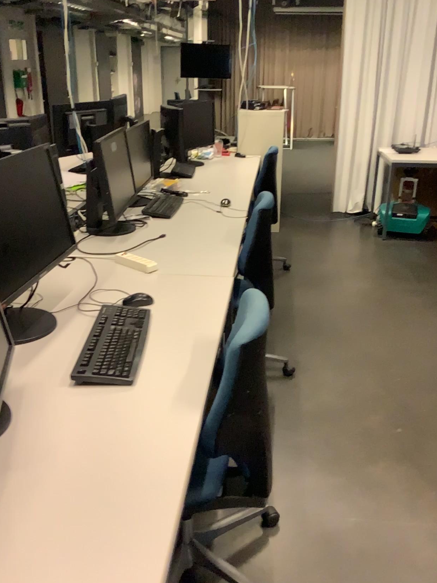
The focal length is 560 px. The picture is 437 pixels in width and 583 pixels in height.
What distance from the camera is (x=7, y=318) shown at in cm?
175

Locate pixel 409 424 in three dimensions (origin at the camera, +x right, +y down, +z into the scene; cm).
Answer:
(85, 59, 252)

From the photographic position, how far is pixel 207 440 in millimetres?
1275

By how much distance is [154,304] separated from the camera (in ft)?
6.35

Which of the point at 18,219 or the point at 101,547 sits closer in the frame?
the point at 101,547

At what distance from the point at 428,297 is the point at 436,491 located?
1.99 metres

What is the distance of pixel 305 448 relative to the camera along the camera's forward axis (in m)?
2.37

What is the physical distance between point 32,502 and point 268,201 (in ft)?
6.03

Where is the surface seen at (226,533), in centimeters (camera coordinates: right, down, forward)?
(3, 81, 191)

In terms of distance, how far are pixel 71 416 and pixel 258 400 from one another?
46cm

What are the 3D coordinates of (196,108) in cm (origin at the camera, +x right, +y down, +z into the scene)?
(-18, -152, 466)

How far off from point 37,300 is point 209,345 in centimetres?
69

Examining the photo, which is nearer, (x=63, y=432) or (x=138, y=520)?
(x=138, y=520)

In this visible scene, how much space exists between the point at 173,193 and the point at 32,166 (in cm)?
179

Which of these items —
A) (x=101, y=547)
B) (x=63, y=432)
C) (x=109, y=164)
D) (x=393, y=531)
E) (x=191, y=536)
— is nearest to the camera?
(x=101, y=547)

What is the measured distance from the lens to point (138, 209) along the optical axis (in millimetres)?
3066

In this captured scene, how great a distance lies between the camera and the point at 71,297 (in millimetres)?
1984

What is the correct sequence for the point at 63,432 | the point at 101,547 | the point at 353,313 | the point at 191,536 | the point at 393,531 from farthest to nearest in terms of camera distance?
the point at 353,313 → the point at 393,531 → the point at 191,536 → the point at 63,432 → the point at 101,547

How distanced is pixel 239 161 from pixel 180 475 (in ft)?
12.4

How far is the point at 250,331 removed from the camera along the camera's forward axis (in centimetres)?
147

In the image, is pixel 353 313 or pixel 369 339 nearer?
pixel 369 339

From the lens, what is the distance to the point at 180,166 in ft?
13.1

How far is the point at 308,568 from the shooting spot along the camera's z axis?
181 cm
